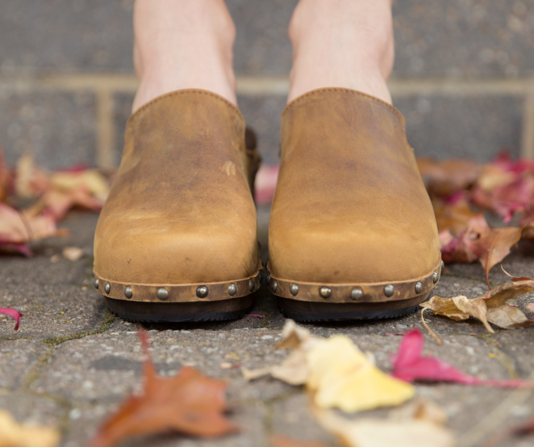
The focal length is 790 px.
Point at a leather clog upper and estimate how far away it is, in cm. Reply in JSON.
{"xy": [179, 197], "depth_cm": 48.4}
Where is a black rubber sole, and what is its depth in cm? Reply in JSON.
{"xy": [346, 310], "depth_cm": 44.7}
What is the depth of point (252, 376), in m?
0.390
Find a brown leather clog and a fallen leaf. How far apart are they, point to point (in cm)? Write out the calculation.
Brown leather clog: pixel (349, 212), depth ~ 46.3 cm
Fallen leaf: pixel (334, 372), depth ~ 36.5 cm
Offset across the image ~ 7.8 cm
Depth offset = 46.3 - 36.5 = 9.8 cm
Straight-line distance = sqrt(offset across the image**2 + depth offset**2) = sqrt(7.8**2 + 9.8**2) = 12.5 cm
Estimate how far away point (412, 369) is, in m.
0.383
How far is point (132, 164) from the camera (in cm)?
52.3
